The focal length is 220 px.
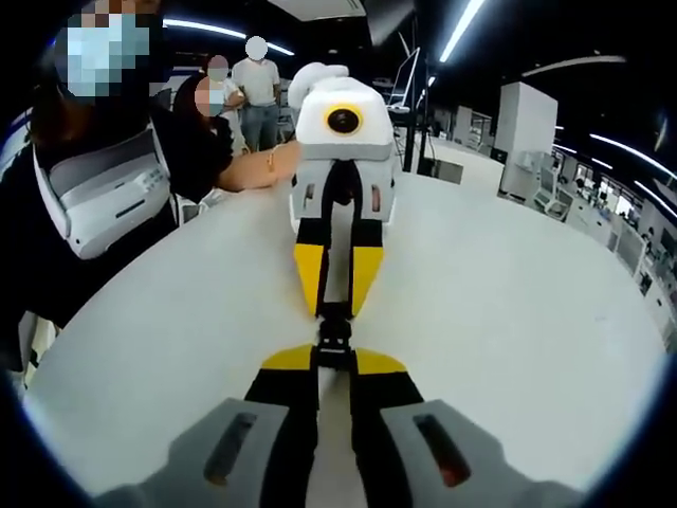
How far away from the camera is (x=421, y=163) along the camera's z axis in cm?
148.2

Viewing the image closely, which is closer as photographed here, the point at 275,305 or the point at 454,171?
the point at 275,305

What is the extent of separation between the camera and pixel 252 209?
0.311 metres

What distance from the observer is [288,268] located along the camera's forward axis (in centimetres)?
20.5

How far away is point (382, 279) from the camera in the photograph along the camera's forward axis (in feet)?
0.655

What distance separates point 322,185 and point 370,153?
0.045 m

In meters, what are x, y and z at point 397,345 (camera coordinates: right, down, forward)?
(0.041, 0.065, 0.143)

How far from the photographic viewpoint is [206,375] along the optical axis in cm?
11.0

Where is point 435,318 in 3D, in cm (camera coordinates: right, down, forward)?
(7.9, 5.4, 16.3)

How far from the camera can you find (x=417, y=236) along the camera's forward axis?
27.0cm

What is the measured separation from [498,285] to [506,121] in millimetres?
5152

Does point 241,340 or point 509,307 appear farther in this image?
point 509,307

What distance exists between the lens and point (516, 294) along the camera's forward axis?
183 millimetres

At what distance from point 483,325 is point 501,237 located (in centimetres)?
21.6

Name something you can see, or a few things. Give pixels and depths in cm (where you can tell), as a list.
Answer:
- person (107,200)
- buckle (333,334): 13.8 cm
- round white table (508,318): 15.8 cm

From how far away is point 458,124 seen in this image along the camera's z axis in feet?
13.388

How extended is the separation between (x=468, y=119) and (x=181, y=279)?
5852mm

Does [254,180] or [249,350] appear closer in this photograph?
[249,350]
